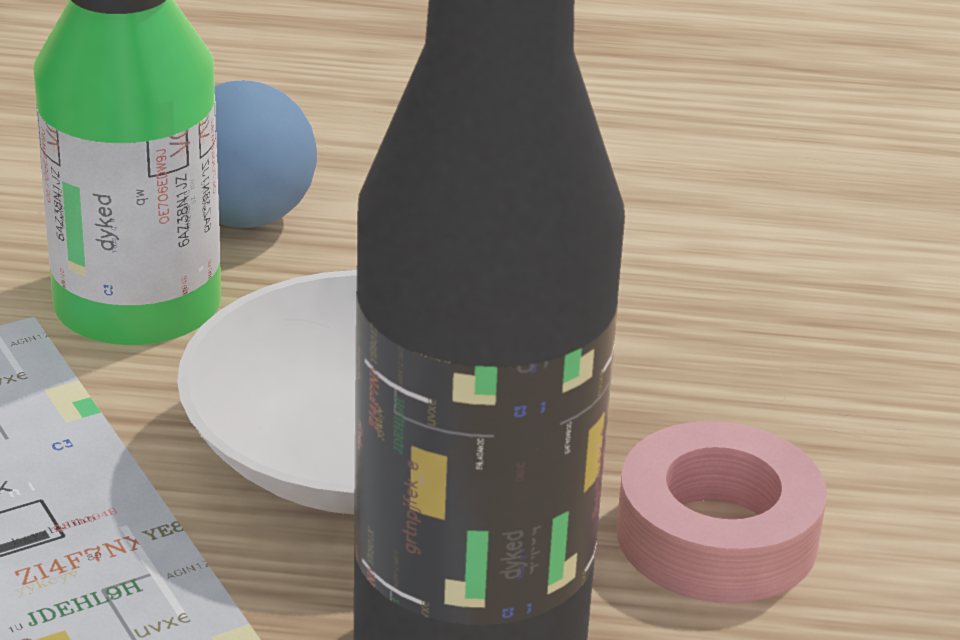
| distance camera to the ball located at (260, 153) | 70.9cm |
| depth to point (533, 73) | 45.7cm |
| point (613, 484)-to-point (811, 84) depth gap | 21.0cm |
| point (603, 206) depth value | 47.7cm |
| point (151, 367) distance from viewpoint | 67.1cm |
